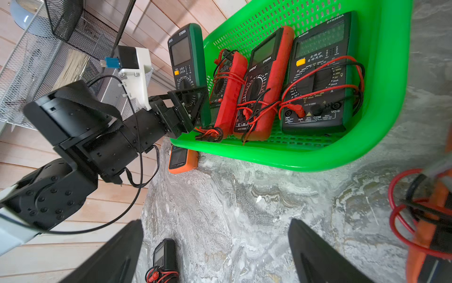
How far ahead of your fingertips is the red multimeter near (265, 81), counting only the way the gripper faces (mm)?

218 mm

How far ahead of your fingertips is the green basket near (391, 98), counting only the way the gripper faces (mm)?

52 mm

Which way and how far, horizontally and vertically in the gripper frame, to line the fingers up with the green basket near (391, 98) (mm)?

125 mm to the right, 62 mm up

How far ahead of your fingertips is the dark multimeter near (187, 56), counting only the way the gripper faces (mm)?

212 mm

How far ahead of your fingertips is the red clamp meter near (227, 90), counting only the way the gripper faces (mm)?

265 mm

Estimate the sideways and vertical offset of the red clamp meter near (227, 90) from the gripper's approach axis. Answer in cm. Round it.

2 cm to the right, 3 cm up

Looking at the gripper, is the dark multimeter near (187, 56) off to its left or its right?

left

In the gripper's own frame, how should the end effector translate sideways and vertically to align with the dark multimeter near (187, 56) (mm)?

48 mm to the left, 86 mm up

